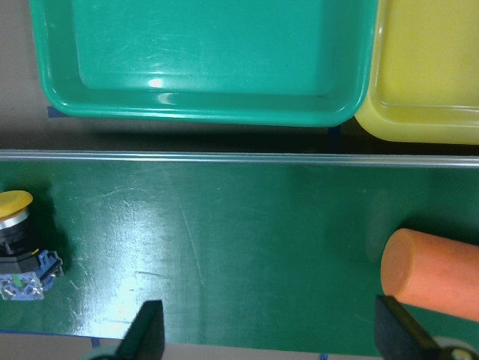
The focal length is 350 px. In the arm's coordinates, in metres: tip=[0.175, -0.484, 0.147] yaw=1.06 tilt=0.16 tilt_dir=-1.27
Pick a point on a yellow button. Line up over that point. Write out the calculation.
Yellow button: at (16, 200)
Spot straight below the gripper: (272, 233)
Offset right in the image ≈ -0.176 m
Offset up in the image ≈ 0.028 m
Image right, in the arm's axes = (cos(yaw), sin(yaw)) = (cos(1.06), sin(1.06)) = (0.489, 0.872)
Image up, in the arm's axes = (-sin(yaw), cos(yaw)) = (-0.872, 0.489)
Move = offset right × image right + offset up × image up = -0.176 × (0.489, 0.872) + 0.028 × (-0.872, 0.489) = (-0.110, -0.140) m
Goal = tip + move = (0.175, -0.484) + (-0.110, -0.140) = (0.065, -0.624) m
Length of the move = √((-0.110)² + (-0.140)²) = 0.178 m
Lined up already (within 0.02 m)? 0.178 ≥ 0.02, so no
